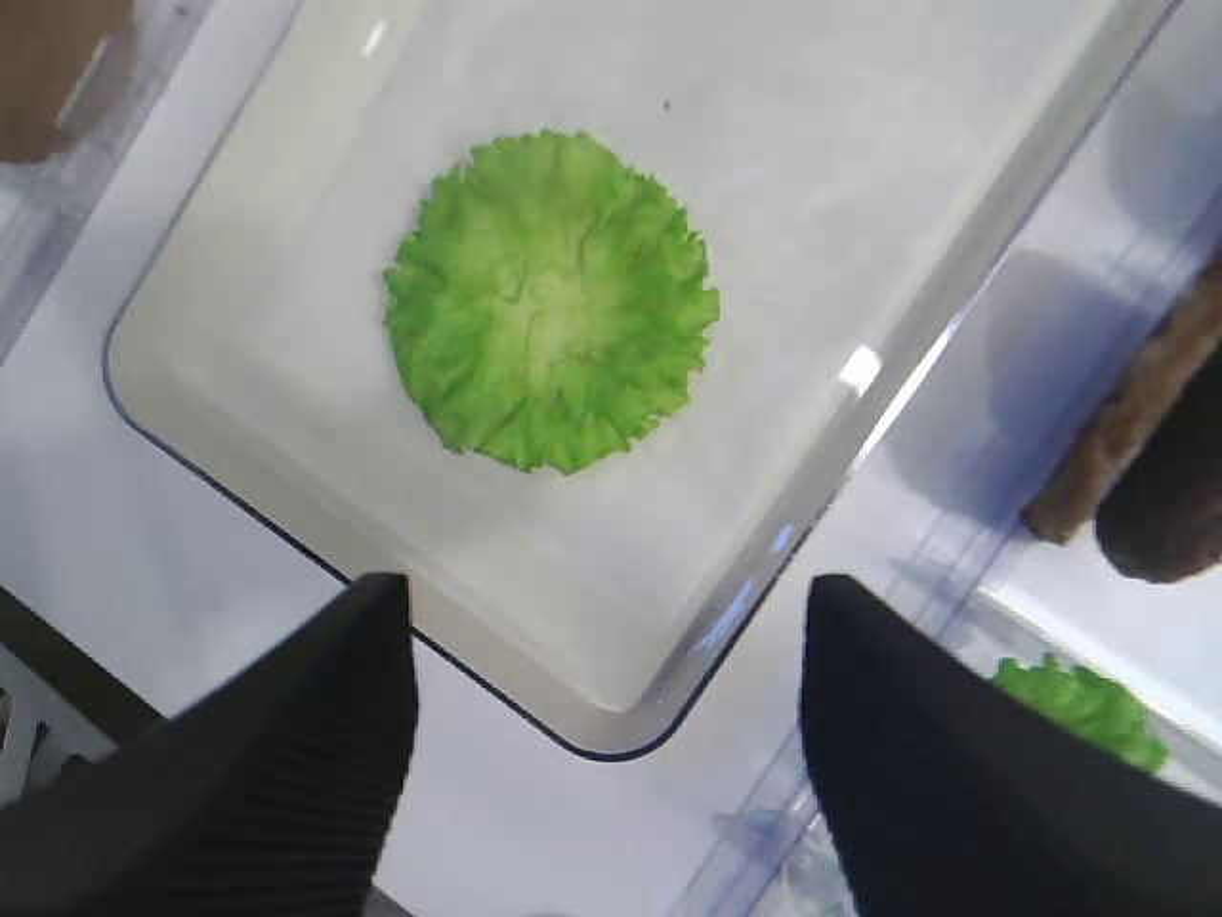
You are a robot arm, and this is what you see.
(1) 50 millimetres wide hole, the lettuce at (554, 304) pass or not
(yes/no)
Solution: No.
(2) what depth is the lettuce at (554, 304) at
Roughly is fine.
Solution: It's roughly 321 millimetres from the lens.
